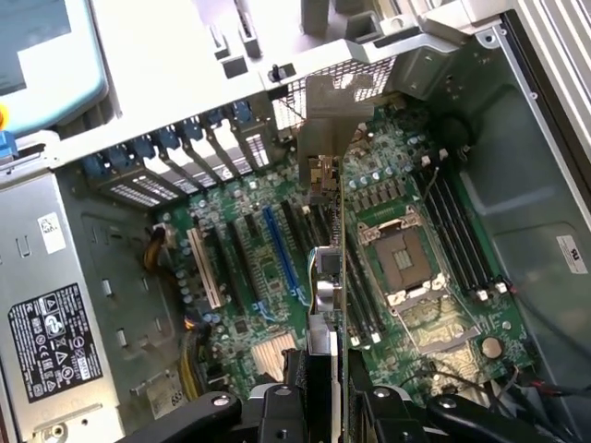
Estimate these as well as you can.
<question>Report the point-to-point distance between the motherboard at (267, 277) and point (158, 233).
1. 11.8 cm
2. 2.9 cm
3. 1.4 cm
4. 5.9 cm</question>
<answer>1</answer>
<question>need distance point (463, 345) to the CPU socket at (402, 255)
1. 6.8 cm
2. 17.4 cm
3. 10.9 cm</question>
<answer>3</answer>
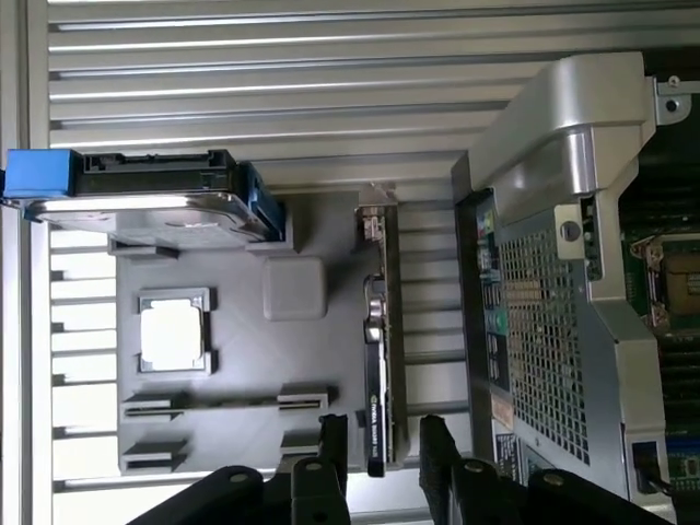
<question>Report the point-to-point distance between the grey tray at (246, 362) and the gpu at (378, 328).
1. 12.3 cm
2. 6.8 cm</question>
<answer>1</answer>
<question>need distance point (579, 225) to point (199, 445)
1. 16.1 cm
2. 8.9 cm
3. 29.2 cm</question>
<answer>3</answer>
